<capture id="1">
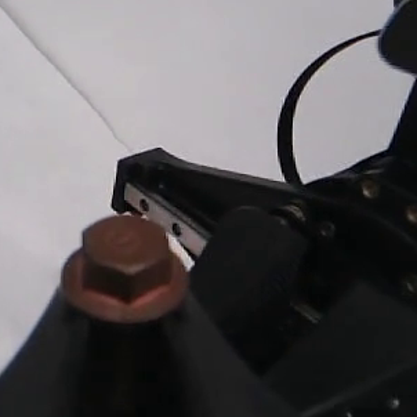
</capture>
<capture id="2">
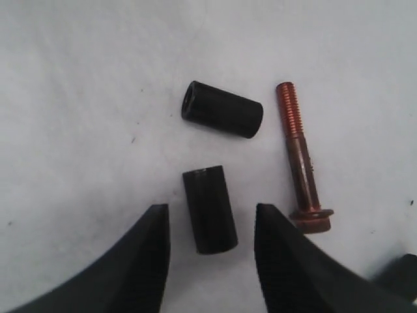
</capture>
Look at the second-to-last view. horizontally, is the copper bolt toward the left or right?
Left.
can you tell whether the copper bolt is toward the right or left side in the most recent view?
Right.
